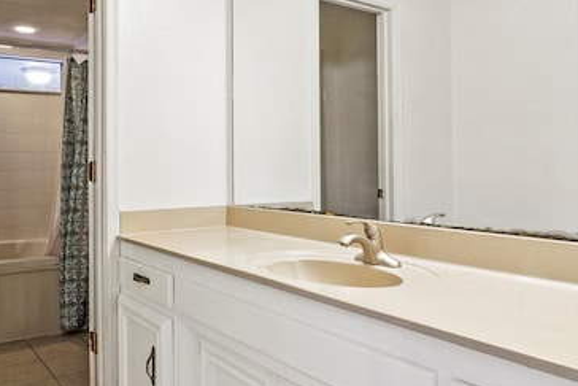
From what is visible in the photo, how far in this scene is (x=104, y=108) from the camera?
76.6 inches

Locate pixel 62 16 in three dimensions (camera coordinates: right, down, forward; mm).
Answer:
(-1626, -1266, 3343)

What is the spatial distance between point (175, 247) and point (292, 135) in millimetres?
732

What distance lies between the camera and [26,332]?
3.02 meters

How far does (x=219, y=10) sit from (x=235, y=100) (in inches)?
17.0

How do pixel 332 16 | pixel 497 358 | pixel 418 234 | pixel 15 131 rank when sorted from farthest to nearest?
pixel 15 131 > pixel 332 16 > pixel 418 234 > pixel 497 358

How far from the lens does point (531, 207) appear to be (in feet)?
4.50

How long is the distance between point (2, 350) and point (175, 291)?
1927 mm

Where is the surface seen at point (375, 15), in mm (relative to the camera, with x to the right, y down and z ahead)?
(289, -613, 1744)

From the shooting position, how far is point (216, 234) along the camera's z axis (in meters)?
2.03

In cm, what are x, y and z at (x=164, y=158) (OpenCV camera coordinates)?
(-54, -15, 209)

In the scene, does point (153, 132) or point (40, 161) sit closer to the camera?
point (153, 132)

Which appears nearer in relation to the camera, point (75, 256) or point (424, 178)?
point (424, 178)

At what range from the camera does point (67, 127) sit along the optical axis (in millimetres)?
3162

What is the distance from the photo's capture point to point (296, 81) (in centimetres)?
209

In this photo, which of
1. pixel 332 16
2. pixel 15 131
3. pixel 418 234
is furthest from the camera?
pixel 15 131

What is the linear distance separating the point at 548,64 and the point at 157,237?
1.39 metres

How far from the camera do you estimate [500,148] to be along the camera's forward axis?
1.43 m

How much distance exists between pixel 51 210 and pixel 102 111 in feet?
8.27

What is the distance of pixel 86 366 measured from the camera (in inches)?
104

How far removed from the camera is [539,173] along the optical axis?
136cm

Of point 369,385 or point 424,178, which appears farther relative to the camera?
point 424,178

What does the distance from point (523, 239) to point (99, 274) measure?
1.54 metres
